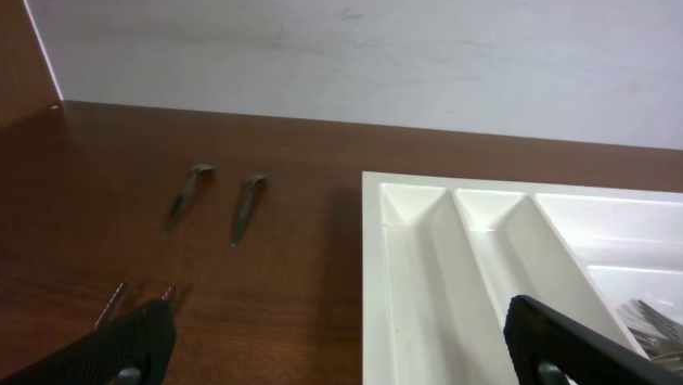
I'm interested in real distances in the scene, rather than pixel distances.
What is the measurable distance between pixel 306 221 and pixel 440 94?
34.5cm

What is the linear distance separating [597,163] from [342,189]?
408 millimetres

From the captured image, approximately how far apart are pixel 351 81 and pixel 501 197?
1.081ft

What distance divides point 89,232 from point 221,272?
15.3 centimetres

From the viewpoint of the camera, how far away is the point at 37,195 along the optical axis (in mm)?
398

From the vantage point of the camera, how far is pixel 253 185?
0.433 m

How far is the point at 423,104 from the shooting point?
0.595 meters

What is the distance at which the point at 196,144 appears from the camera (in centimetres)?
52.1

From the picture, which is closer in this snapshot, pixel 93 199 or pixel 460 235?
pixel 460 235

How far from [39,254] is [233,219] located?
0.575 ft

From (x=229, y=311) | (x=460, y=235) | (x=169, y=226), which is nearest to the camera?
(x=229, y=311)

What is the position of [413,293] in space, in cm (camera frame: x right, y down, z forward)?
(6.3, 8.8, 30.6)

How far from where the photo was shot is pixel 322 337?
0.268 metres

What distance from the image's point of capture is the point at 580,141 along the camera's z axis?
60.4 centimetres

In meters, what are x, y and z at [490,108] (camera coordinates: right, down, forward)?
(0.251, -0.141, 0.590)

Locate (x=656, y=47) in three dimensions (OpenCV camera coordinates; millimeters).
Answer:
(471, -217, 520)

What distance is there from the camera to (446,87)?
57.7 centimetres

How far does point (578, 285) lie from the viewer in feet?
0.879

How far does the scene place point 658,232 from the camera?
1.228 feet

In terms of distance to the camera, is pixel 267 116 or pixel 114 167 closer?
pixel 114 167

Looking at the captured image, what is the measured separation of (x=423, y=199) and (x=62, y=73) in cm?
66.6

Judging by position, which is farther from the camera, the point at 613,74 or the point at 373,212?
the point at 613,74

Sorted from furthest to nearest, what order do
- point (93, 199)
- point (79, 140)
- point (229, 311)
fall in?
point (79, 140) → point (93, 199) → point (229, 311)
